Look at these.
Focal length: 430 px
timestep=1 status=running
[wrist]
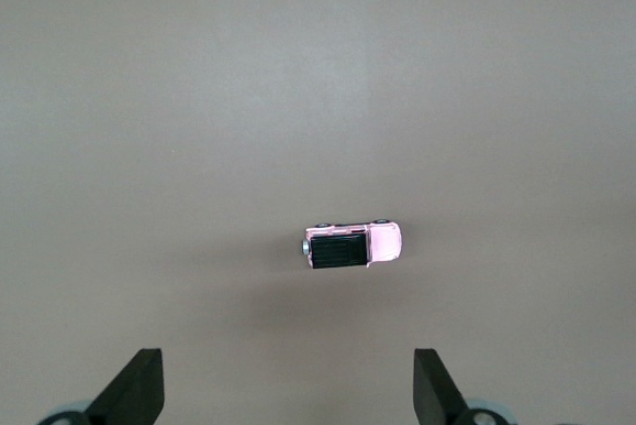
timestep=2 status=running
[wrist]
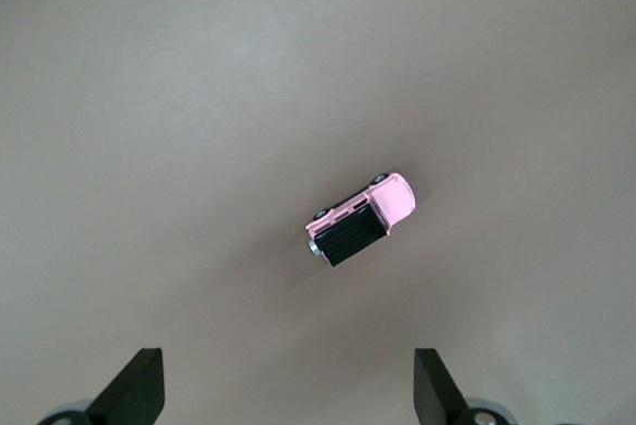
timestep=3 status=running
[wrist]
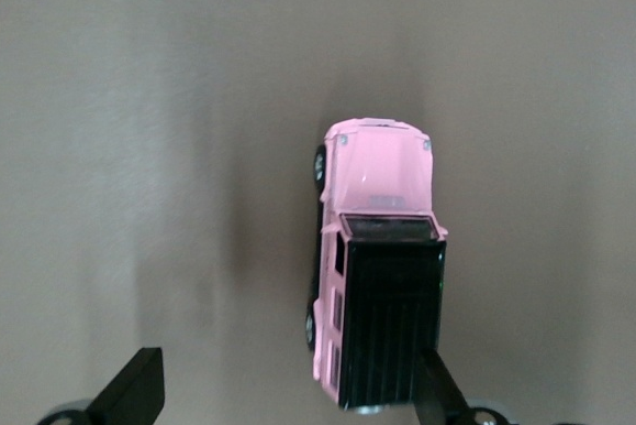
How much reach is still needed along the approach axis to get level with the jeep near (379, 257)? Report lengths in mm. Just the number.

11

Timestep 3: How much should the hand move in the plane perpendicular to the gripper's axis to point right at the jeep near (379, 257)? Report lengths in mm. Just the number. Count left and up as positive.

[-36, 36]

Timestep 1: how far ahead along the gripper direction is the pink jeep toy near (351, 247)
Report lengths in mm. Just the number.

376

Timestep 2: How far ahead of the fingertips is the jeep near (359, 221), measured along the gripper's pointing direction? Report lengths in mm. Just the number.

297

